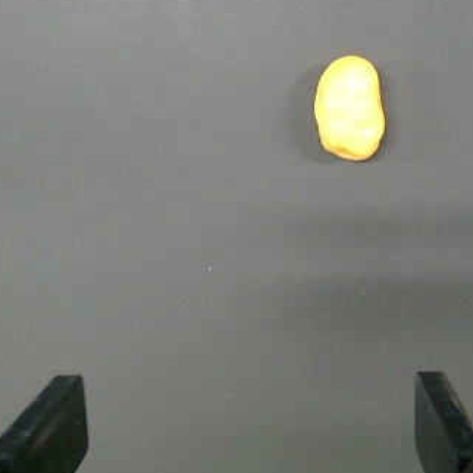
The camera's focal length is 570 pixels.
- How wide do my fingers need to spread to hold the potato located at (350, 116)? I need it in centimetres.
= 5.8
- Along whichever side is longest, how long is the potato located at (350, 116)? I need it in centimetres.
= 9.1
